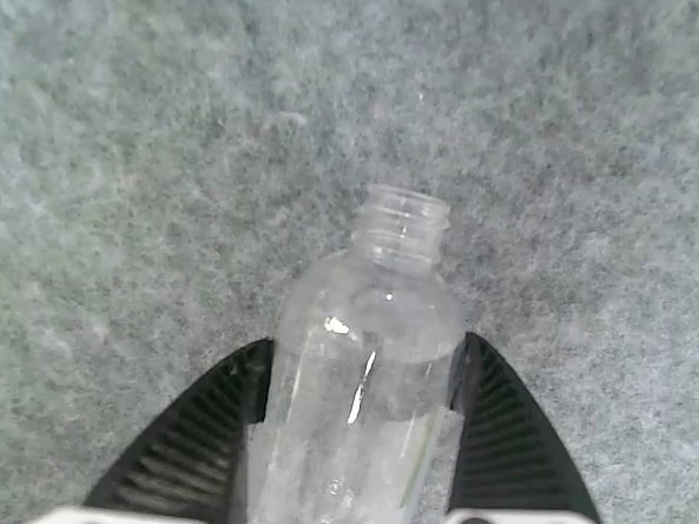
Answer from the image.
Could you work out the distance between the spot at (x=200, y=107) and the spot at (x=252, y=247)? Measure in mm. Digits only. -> 39
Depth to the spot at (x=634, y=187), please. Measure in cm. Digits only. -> 17.4
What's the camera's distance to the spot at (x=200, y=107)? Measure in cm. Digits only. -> 13.8
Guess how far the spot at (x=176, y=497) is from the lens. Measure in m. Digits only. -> 0.083
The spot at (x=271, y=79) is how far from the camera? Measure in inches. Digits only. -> 5.5
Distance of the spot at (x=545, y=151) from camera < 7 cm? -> Nope.
